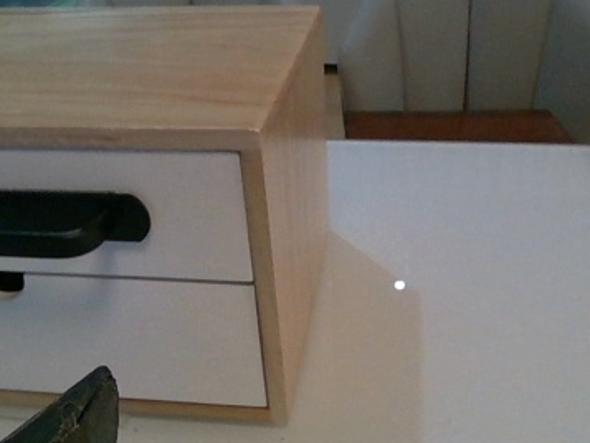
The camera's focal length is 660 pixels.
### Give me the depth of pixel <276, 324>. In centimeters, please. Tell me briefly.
Along the camera's viewing axis, pixel <276, 324> is 38.5cm out.

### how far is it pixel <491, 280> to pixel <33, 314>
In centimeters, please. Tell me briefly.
A straight line from pixel <491, 280> to pixel <33, 314> would be 37.5cm long.

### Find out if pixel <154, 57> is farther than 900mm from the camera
No.

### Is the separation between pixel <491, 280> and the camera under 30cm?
No.

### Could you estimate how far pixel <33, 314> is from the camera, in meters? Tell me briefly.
Pixel <33, 314> has a depth from the camera of 0.408m.

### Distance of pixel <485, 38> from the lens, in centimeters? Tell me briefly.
In this image, the depth of pixel <485, 38> is roughly 116.0cm.

